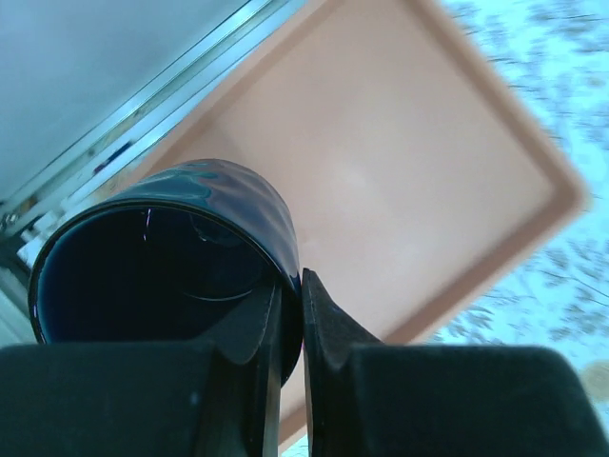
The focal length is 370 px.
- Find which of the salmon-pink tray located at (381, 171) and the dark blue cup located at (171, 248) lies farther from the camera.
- The salmon-pink tray
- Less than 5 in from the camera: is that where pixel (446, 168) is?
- No
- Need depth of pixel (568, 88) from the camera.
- ~10.8 in
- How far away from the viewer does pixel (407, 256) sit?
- ~11.4 in
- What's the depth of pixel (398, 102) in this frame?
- ~10.6 in
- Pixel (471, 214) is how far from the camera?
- ~11.1 in
